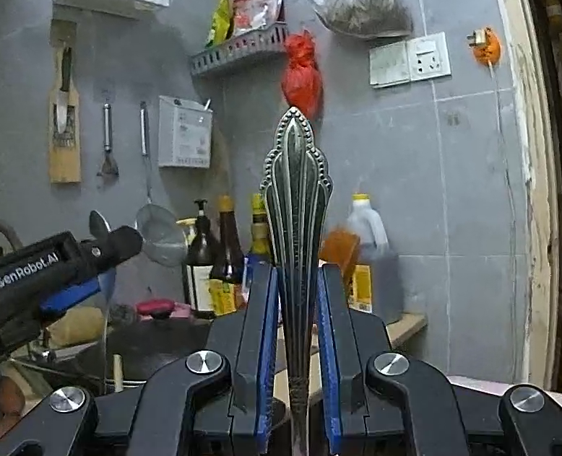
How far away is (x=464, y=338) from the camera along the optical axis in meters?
0.80

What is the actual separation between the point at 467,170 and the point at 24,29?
924 mm

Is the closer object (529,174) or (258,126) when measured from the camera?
(529,174)

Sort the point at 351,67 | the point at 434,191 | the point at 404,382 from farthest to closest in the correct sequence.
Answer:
1. the point at 351,67
2. the point at 434,191
3. the point at 404,382

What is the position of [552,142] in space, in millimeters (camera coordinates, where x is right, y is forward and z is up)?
(505, 703, 142)

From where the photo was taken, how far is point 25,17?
73.4 centimetres

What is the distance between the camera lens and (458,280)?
80.2 cm

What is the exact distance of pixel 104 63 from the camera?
2.909 feet

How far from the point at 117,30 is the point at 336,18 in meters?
0.51

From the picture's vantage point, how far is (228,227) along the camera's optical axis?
904mm

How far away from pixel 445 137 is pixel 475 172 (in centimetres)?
8.8

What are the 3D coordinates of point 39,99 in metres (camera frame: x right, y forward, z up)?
(-0.495, 0.781, 0.245)

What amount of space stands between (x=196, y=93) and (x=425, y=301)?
29.21 inches

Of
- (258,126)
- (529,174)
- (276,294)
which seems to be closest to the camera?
(276,294)

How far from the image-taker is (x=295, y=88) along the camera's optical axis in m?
0.91

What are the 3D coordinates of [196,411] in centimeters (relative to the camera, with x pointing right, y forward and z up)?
(-1.5, 7.6, -3.4)

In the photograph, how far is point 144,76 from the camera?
967 mm

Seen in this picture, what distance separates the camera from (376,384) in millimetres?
81

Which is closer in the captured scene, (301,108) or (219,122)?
(301,108)

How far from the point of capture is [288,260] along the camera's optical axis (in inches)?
4.84

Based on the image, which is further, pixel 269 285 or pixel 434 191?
pixel 434 191

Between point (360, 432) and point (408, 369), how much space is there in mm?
16

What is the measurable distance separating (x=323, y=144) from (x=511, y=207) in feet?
1.40
